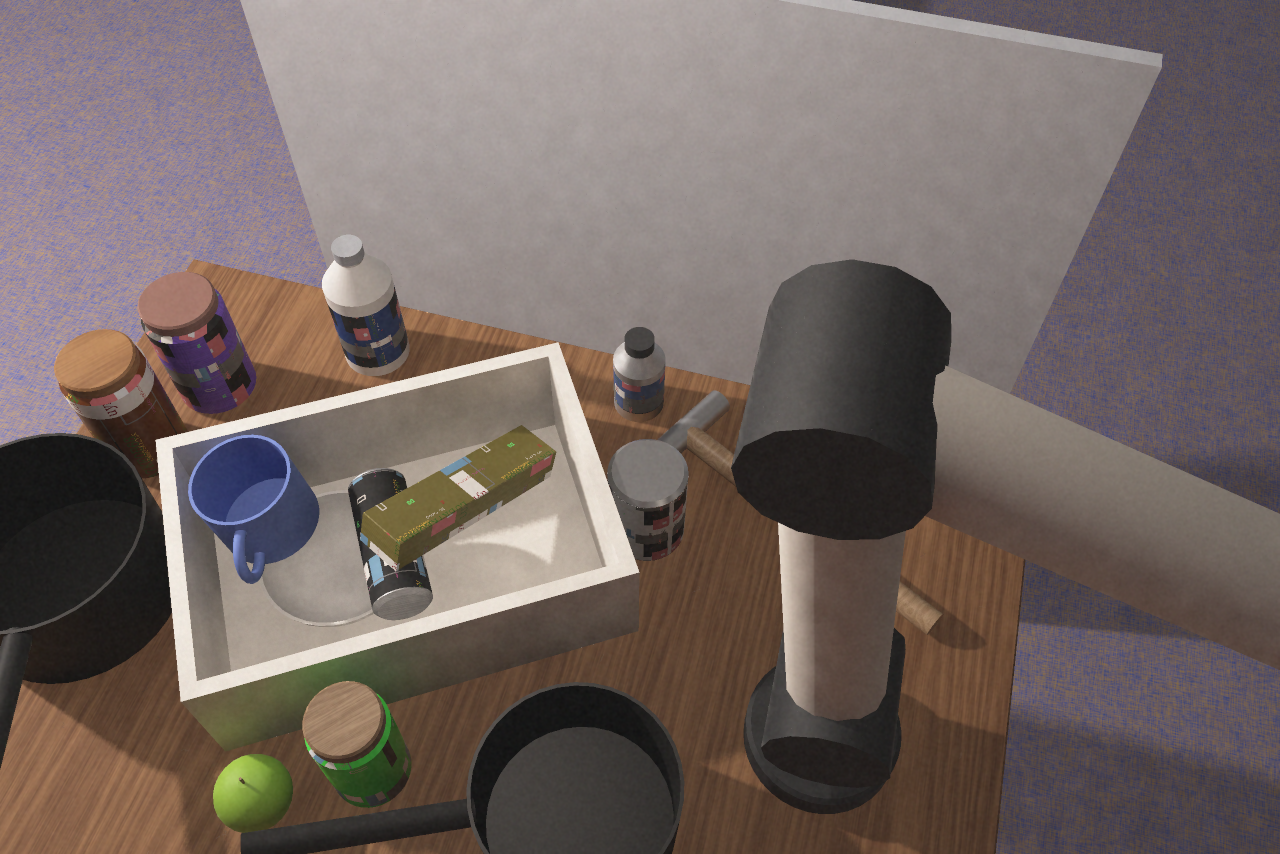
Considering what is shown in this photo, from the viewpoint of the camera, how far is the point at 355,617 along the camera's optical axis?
3.353ft

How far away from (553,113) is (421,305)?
0.478 m

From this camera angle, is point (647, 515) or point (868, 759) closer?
point (868, 759)

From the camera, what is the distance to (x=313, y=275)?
2504 mm

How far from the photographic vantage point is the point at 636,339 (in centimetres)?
112.8

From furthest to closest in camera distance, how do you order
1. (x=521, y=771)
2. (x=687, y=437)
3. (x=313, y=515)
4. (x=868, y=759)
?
(x=687, y=437), (x=313, y=515), (x=521, y=771), (x=868, y=759)

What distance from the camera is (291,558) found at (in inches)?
42.84

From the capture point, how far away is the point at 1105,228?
102.24 inches

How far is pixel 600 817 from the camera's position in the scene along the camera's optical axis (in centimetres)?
97.0

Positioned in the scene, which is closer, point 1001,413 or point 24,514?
point 1001,413

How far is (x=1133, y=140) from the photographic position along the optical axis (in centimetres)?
276.1

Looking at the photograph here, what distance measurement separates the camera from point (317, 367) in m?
1.241

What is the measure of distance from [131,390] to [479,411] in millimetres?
321

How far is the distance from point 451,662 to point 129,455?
1.301 feet

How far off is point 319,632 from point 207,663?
12.1 cm

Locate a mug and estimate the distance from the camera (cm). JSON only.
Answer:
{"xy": [247, 490], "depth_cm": 109.0}

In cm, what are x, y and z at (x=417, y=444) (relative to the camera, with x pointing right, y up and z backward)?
(-22.3, -1.8, -114.9)

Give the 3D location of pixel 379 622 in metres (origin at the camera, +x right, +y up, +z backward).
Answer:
(-0.243, -0.183, -1.070)

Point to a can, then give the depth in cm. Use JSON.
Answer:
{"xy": [650, 496], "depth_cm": 102.4}
